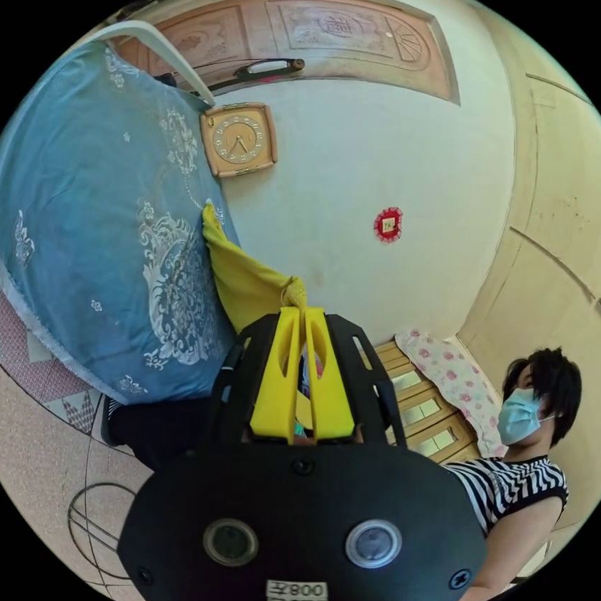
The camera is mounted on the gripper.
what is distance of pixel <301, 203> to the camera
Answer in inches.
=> 56.2
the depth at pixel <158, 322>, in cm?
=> 39.2
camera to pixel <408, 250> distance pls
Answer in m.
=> 1.854
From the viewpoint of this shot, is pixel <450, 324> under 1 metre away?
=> No
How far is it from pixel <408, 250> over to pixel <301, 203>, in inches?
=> 47.0
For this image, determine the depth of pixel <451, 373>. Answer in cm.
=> 210.6
